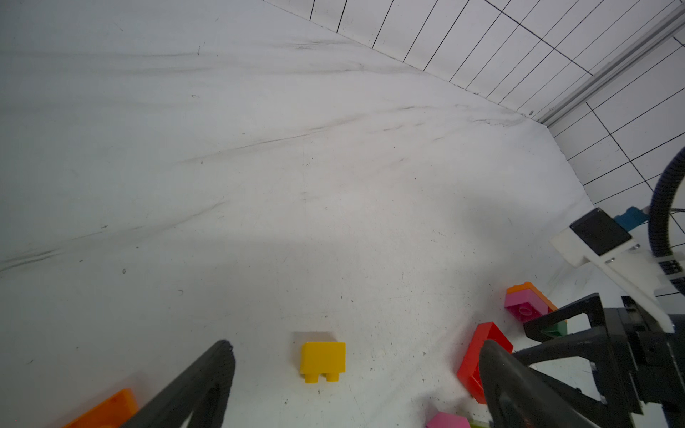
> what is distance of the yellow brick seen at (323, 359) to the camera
176 mm
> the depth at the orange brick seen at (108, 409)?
125 mm
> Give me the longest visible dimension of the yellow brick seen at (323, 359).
34 mm
